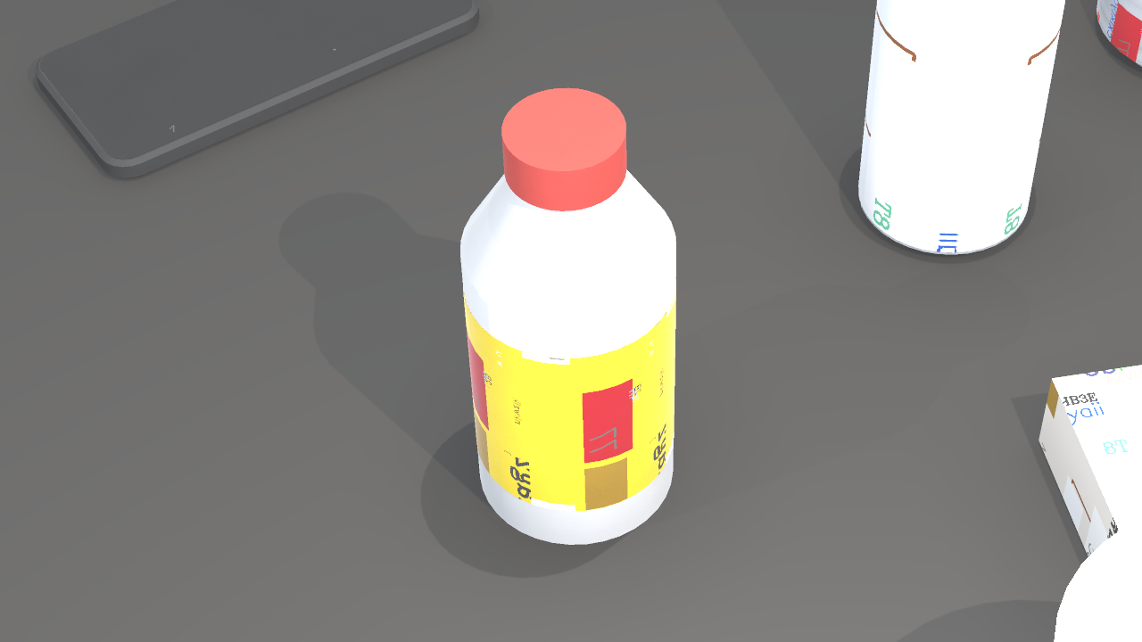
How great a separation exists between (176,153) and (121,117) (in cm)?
2.4

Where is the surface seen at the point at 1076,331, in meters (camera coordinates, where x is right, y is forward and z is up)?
(0.151, 0.638, -0.003)

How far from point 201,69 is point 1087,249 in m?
0.296

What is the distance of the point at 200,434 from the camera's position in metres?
0.619

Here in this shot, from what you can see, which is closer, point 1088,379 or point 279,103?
point 1088,379

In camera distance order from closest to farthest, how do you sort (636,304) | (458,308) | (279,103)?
(636,304) → (458,308) → (279,103)

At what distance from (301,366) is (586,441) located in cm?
11.8

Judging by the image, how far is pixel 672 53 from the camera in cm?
73.1

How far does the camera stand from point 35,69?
0.723 m

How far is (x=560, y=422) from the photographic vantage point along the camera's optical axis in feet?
1.806

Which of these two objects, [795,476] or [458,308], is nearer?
[795,476]

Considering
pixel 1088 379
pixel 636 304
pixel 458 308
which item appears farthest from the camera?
pixel 458 308

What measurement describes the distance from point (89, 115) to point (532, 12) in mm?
157

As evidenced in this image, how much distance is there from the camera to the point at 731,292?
2.140 ft

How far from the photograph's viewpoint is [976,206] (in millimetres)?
641

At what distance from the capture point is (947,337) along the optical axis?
2.092 feet

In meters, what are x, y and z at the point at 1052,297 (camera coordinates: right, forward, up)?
(0.146, 0.648, 0.007)

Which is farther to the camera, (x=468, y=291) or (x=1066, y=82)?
(x=1066, y=82)

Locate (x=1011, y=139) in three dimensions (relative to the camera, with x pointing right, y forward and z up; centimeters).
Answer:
(12.9, 62.5, 5.3)

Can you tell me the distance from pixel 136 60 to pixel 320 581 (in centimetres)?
22.7

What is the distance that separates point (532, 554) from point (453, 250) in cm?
12.2

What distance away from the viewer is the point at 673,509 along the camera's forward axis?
59.6 centimetres

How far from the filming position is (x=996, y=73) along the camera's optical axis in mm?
603
